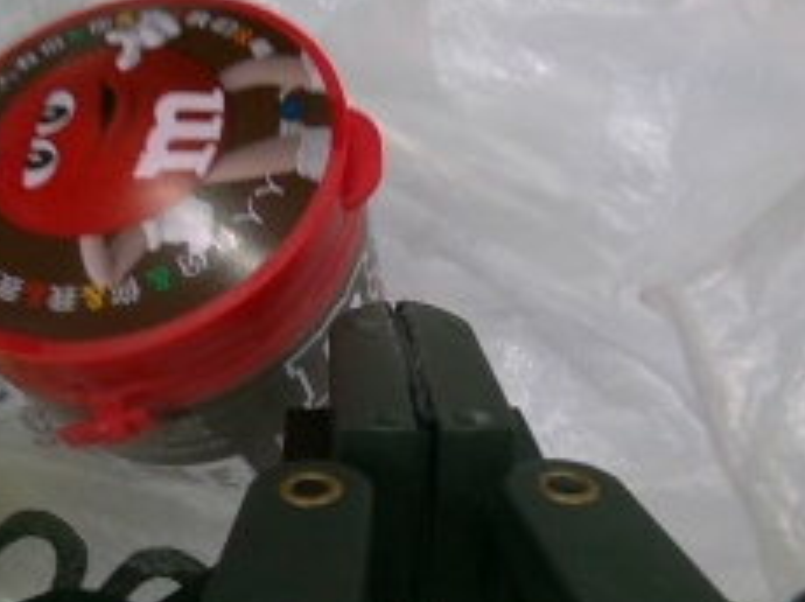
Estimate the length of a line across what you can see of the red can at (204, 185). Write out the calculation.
True size ≈ 6.0 cm
Endpoints: (15, 381), (327, 60)
Apparent size = sqrt((327 - 15)^2 + (381 - 60)^2) = 448 px
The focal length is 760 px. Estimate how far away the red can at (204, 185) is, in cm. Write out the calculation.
Depth = focal length * true size / apparent size = 760 * 6.0 / 448 = 10.2 cm
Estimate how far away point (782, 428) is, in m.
0.148
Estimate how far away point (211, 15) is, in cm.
11.2
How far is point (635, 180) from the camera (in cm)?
18.1
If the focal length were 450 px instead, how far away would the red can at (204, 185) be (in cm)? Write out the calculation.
Depth = focal length * true size / apparent size = 450 * 6.0 / 448 = 6.0 cm
